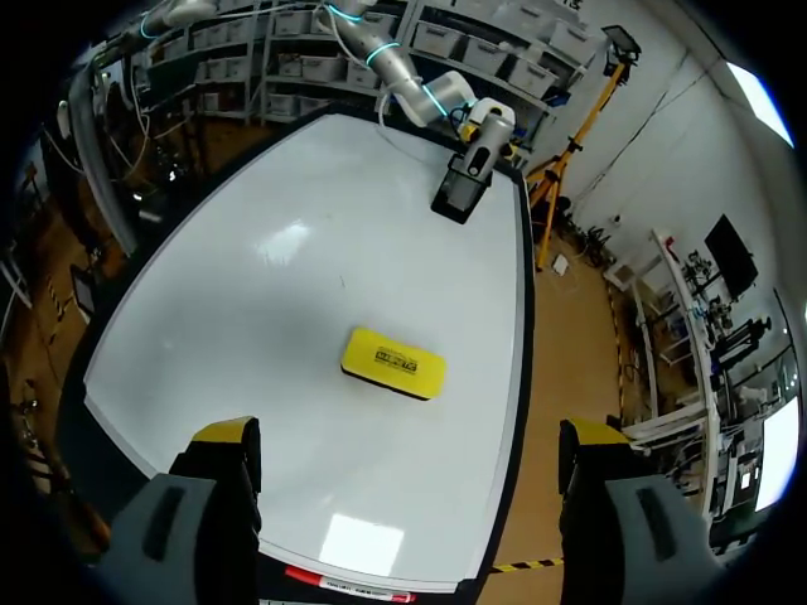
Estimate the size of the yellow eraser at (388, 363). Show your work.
Real span ≈ 11.0 cm
Endpoints: (347, 348), (442, 382)
Span in pixels = √((442 − 347)² + (382 − 348)²) = 101 px
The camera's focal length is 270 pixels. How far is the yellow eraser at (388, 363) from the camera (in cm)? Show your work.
Depth = focal length × real span / span in pixels = 270 × 11.0 / 101 = 29.4 cm
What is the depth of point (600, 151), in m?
1.614
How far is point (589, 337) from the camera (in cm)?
158.5
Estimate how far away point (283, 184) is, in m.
0.405
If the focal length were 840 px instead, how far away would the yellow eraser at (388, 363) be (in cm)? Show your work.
Depth = focal length × real span / span in pixels = 840 × 11.0 / 101 = 91.5 cm
